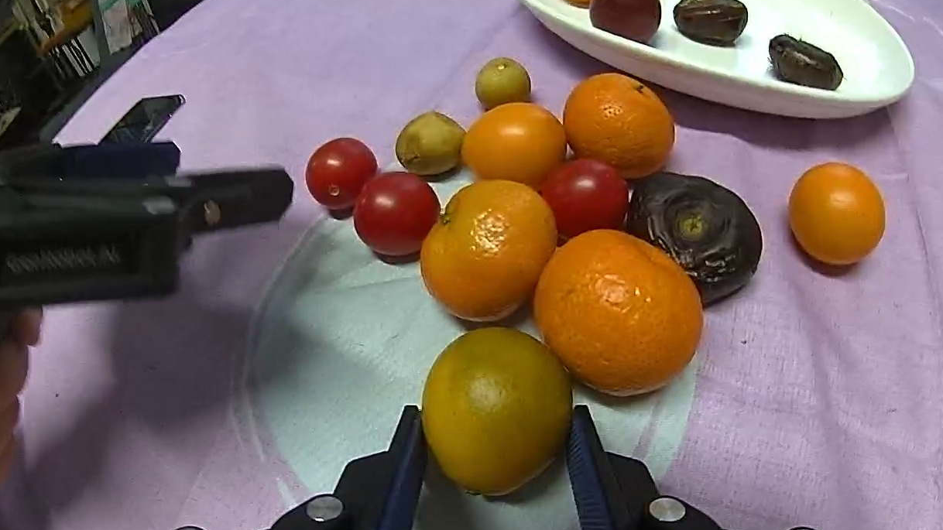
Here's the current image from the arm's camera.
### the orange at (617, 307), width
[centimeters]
4.4

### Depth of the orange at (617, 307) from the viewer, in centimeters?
11.0

